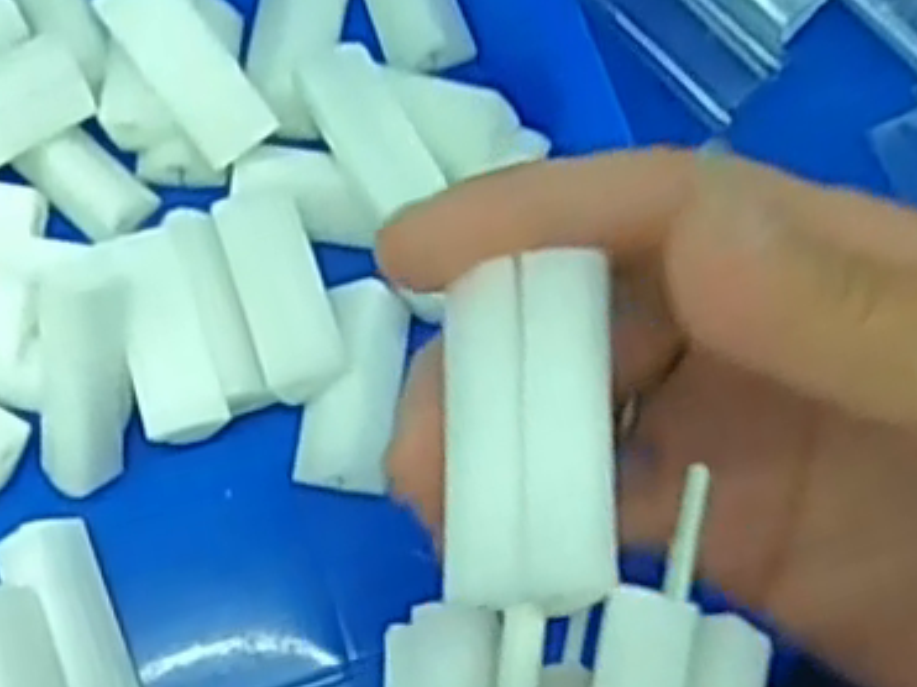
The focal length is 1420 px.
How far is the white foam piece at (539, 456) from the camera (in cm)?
18.3
